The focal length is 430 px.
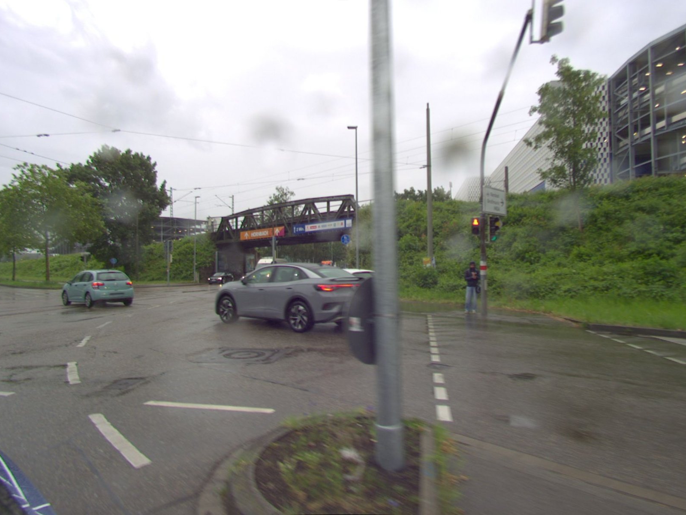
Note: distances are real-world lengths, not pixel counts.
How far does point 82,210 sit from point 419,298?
4277 cm

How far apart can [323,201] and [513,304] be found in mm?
30109

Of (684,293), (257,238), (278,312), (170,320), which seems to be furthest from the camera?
(257,238)

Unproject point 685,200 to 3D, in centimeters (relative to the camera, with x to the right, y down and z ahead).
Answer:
(1648, -265, 2045)

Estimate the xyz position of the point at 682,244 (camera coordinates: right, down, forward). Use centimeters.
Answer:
(1400, -51, 1755)

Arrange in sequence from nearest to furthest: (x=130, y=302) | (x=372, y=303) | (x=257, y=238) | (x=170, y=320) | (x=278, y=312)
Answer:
(x=372, y=303), (x=278, y=312), (x=170, y=320), (x=130, y=302), (x=257, y=238)

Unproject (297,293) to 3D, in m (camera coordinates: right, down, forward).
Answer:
(-1.04, 0.80, 9.82)

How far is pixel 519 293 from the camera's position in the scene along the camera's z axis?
55.2ft

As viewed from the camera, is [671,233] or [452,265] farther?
[452,265]

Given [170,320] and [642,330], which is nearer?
[642,330]

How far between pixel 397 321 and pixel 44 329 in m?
9.02

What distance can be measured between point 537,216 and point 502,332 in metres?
10.5

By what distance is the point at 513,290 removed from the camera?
1717cm

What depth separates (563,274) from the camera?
56.9 feet

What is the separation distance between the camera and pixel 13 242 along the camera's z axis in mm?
57459

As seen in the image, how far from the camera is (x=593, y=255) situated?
766 inches

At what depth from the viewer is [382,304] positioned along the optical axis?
32.5ft

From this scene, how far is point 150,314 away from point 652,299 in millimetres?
16446

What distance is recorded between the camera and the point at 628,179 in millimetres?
62612

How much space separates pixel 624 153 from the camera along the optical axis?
61772mm

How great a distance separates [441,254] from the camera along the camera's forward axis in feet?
81.8

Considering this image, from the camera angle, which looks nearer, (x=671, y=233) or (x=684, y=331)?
(x=684, y=331)

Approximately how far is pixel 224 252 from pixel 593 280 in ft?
182
